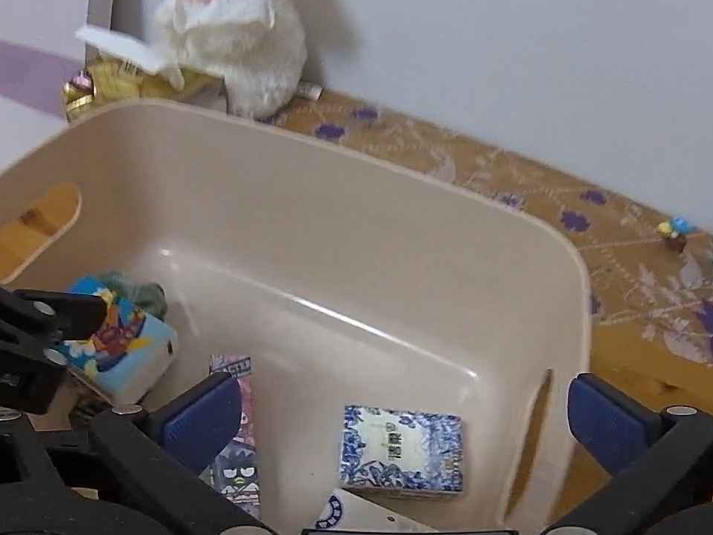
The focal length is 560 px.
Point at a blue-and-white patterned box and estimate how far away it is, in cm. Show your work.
Pixel: (402, 447)
Edge pixels: (340, 446), (463, 458)
Size in the image = √((463 − 340)² + (458 − 446)²) = 124 px
Real size ≈ 6.4 cm
Distance = focal length × real size ÷ size in the image = 560 × 6.4 ÷ 124 = 28.9 cm
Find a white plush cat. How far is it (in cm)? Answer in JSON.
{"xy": [239, 7], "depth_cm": 44.6}
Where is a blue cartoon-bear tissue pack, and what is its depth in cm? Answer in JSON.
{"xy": [124, 336], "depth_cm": 23.7}
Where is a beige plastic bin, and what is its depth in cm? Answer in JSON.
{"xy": [283, 177], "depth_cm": 31.1}
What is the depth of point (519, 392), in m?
0.287
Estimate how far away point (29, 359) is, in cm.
12.1
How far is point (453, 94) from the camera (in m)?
0.555
